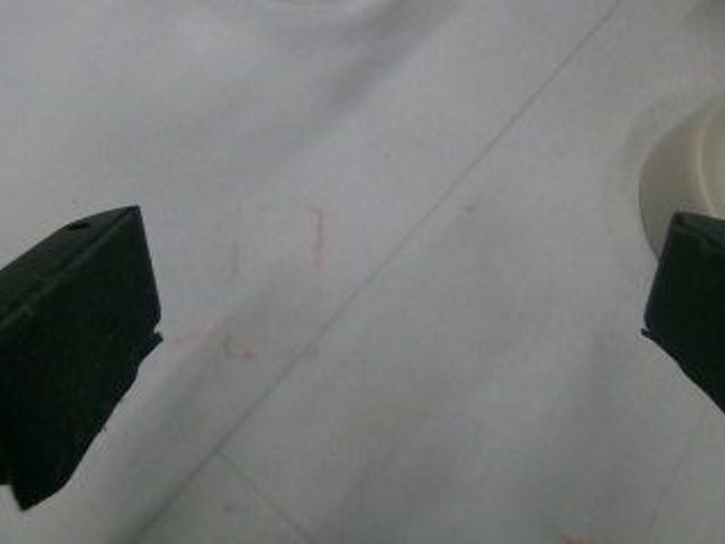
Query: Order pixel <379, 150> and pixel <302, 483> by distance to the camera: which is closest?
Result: I'd say pixel <302, 483>.
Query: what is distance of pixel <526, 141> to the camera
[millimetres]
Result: That's 154mm.
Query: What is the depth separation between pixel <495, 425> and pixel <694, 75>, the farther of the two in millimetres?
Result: 48mm behind.
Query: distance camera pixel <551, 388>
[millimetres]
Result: It's about 127mm away.
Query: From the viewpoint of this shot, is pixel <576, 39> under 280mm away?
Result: yes
